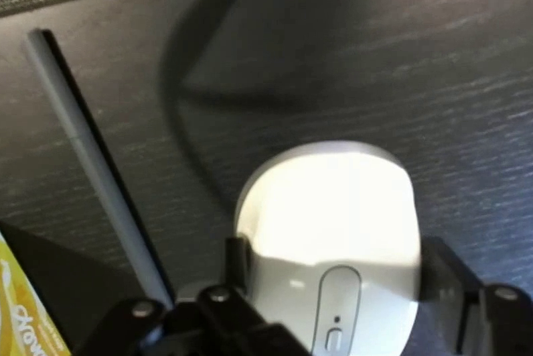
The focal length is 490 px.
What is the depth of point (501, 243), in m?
0.198
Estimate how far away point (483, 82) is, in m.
0.172
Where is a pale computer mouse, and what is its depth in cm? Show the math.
Location: (326, 214)
Edges: (251, 257), (420, 257)
Size in the image = 420 - 251 = 169 px
True size ~ 5.2 cm
Depth = focal length * true size / size in the image = 490 * 5.2 / 169 = 15.1 cm
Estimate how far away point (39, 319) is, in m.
0.197
